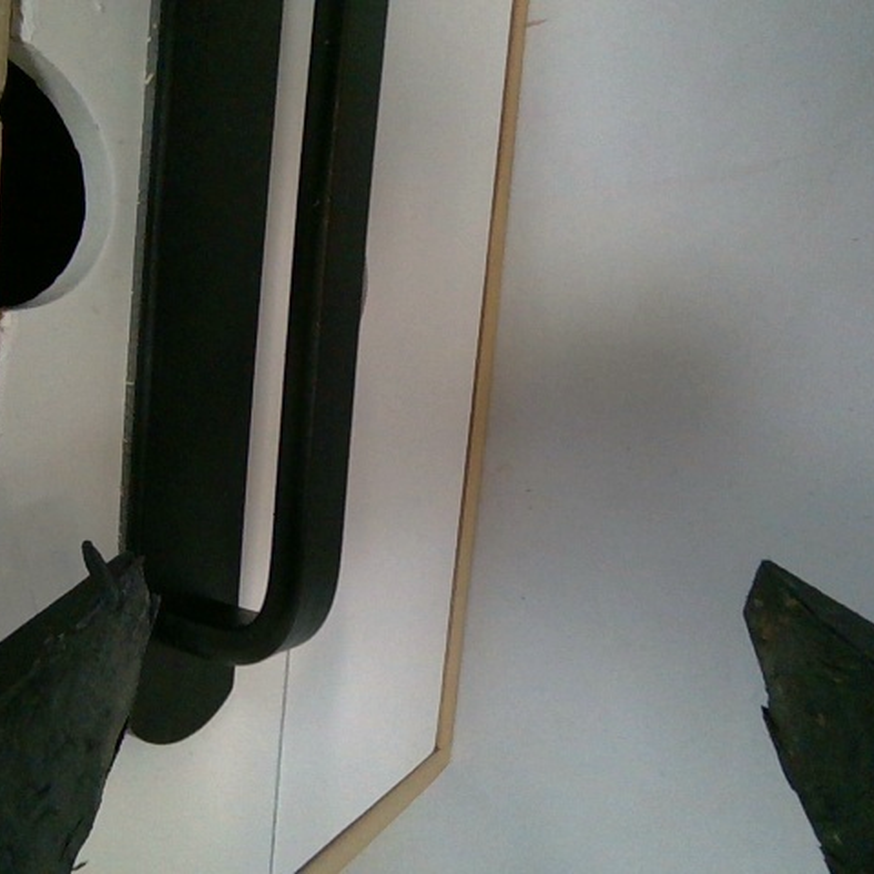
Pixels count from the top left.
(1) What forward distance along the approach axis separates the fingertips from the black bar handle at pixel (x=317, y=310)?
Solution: The gripper's remaining advance to be level with the black bar handle at pixel (x=317, y=310) is 3.8 cm.
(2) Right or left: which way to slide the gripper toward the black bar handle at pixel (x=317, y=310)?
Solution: Relative to my fingers, the black bar handle at pixel (x=317, y=310) is on my left.
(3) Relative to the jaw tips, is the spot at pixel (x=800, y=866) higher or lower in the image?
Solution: In the image, the spot at pixel (x=800, y=866) appears lower than the jaw tips.
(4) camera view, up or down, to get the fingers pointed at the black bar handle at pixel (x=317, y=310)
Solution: Seen from the hand camera, aiming at the black bar handle at pixel (x=317, y=310) calls for a shift up.
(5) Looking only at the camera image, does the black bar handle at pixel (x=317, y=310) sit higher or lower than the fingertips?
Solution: In the camera image, the black bar handle at pixel (x=317, y=310) appears higher than the fingertips.
